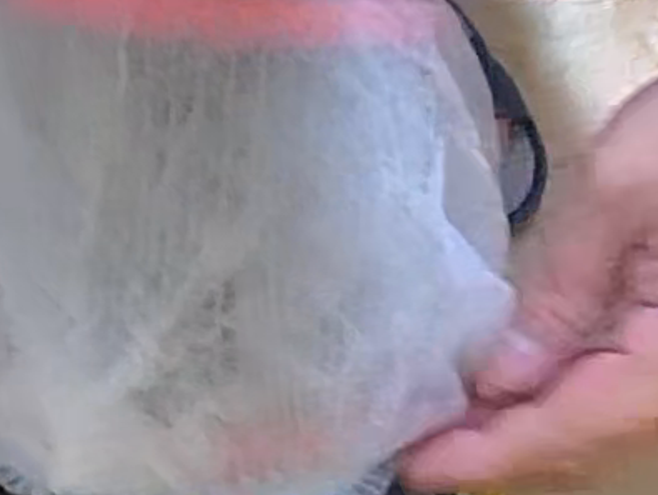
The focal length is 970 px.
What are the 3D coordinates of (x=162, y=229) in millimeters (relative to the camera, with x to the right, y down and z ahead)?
(-36, -4, 207)

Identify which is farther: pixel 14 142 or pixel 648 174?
pixel 648 174

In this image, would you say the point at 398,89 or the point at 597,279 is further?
the point at 597,279

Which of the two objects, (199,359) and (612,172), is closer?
(199,359)

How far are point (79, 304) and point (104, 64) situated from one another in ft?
0.173

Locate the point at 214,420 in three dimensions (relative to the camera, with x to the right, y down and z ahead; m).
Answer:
(-0.026, 0.040, 0.219)

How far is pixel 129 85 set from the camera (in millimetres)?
205

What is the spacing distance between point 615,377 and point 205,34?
11.8cm

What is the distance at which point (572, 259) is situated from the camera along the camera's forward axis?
0.820 ft

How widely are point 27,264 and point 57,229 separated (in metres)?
0.011

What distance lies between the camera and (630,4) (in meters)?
0.655

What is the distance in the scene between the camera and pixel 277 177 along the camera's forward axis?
209mm

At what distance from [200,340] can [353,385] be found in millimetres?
39

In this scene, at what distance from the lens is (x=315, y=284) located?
215mm

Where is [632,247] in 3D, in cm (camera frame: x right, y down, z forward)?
(6.9, 0.0, 23.6)

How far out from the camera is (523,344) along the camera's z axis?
25.8 cm

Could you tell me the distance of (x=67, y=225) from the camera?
0.207m

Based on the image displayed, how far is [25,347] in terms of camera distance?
0.697 ft

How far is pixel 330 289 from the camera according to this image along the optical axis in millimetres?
216

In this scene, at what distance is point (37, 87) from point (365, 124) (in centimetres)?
7.3

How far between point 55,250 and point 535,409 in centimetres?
11.9
